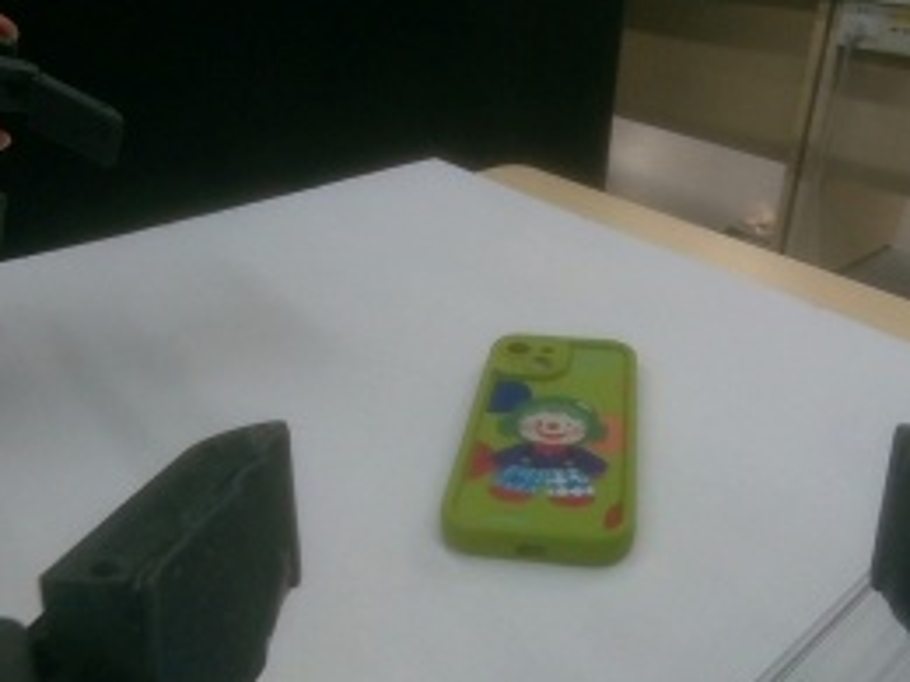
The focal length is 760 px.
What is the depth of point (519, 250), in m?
0.532
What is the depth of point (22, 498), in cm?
31.4
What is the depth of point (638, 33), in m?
1.898
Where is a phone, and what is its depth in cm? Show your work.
Pixel: (540, 491)
Endpoints: (464, 443), (635, 455)
Size in the image = √((635 - 464)² + (455 - 443)²) = 171 px
True size ≈ 7.4 cm
Depth = focal length × true size / size in the image = 760 × 7.4 / 171 = 32.9 cm
